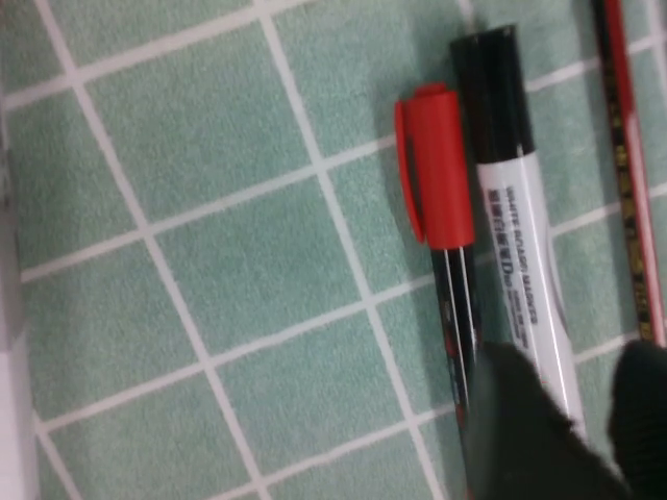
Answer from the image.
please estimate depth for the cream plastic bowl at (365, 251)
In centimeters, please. Can't see any cream plastic bowl.
Where in the image do you see a black-capped white marker, and how far from the camera (in centimeters)? (517, 240), 16.0 centimetres
Where in the image can you see a red-capped pen? (439, 167)
